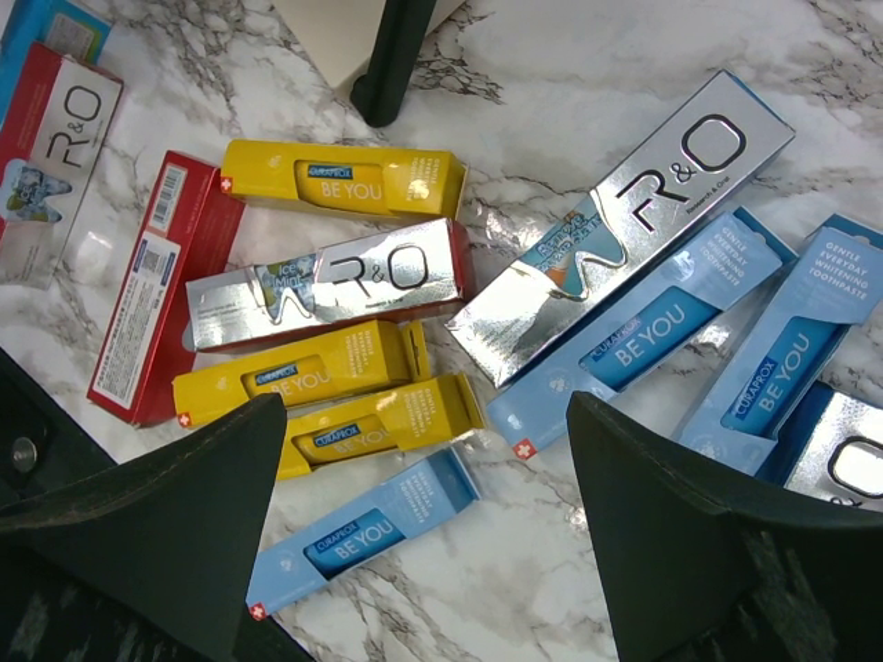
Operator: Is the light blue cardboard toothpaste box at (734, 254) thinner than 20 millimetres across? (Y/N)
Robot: N
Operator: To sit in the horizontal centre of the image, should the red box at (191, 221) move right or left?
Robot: right
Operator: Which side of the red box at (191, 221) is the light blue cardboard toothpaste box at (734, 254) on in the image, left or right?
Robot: right
